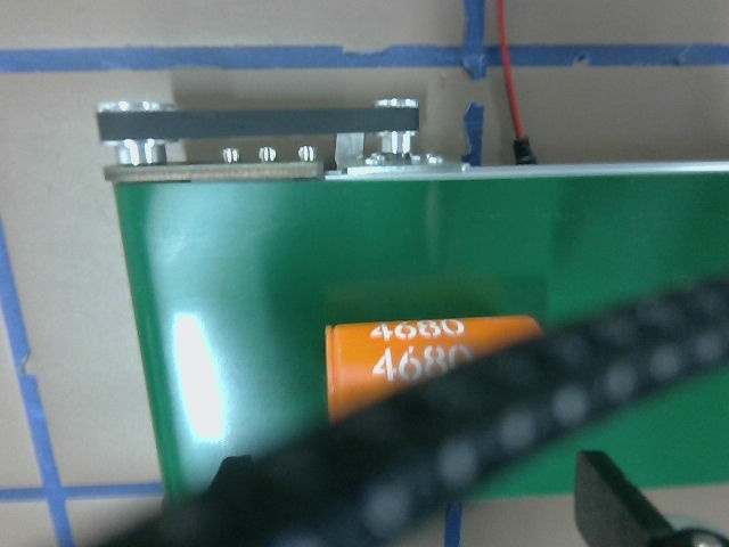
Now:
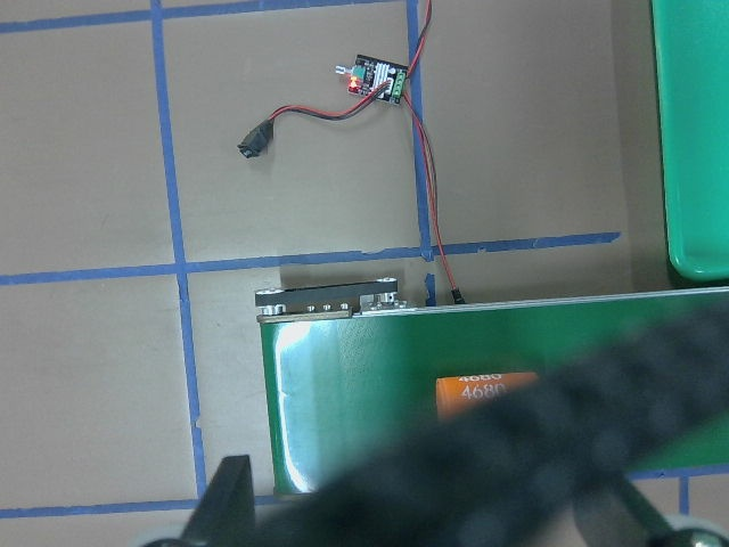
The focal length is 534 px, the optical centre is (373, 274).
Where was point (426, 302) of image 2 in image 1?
[463, 157]
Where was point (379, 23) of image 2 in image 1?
out of view
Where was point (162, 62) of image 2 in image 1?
out of view
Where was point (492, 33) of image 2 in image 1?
out of view
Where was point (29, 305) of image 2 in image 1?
out of view
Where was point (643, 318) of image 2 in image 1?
out of view
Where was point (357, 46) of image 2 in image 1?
out of view
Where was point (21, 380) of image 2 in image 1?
out of view
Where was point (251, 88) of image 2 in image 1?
out of view
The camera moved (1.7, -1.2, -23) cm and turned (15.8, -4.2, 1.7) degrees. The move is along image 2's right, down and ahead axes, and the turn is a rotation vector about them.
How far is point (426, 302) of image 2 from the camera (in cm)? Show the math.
In image 1: (463, 157)
Lens distortion: small
With the camera's turn undone = (463, 157) rotated by (-15.8, 4.2, -1.7) degrees = (500, 302)
Disparity in x = 500 - 426 = 74 px
Pixels from centre = 500 - 373 = 127 px
Depth = (focal length × move right - pixels from centre × move ahead) / disparity = (534 × 1.7 - 127 × (-23)) / 74 = (907.8 - (-2921)) / 74 = 3828.8 / 74 = 51.7 cm
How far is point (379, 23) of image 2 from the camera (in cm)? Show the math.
In image 1: out of view, so can't triangulate
Estimated depth ≈ 48.0 cm
